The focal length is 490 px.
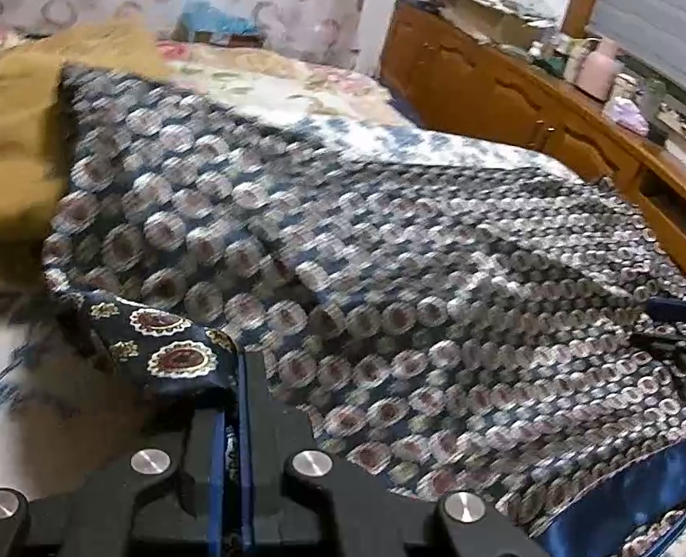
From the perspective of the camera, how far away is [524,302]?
289 millimetres

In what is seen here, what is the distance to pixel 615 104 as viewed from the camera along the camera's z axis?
4.730 ft

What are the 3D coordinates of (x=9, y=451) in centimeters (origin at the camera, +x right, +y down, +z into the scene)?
(-11.5, 6.6, 13.9)

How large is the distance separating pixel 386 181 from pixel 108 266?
20.4cm

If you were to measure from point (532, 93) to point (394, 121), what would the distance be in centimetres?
63.2

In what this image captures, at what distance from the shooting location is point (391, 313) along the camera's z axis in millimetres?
226

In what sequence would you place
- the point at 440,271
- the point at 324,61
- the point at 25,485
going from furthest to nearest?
the point at 324,61, the point at 440,271, the point at 25,485

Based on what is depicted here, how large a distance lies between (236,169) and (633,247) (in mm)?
407

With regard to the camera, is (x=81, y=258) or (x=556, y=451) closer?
(x=81, y=258)

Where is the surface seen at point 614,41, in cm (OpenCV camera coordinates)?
(112.3, -87.2, 155.3)

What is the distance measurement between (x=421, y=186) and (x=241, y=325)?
0.647 feet

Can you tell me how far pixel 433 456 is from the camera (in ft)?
0.63

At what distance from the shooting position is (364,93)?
1.48m

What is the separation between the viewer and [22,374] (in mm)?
162

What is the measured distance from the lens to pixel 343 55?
7.278ft

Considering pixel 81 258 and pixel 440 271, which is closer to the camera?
pixel 81 258

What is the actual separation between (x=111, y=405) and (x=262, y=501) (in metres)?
0.12

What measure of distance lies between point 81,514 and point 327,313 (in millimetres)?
155

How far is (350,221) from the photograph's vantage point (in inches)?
10.45

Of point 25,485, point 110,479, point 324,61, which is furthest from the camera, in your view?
point 324,61

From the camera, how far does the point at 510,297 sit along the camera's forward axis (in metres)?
0.28

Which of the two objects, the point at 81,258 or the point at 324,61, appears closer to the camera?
the point at 81,258

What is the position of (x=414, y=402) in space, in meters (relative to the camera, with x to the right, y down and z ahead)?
(0.032, 0.054, 0.209)
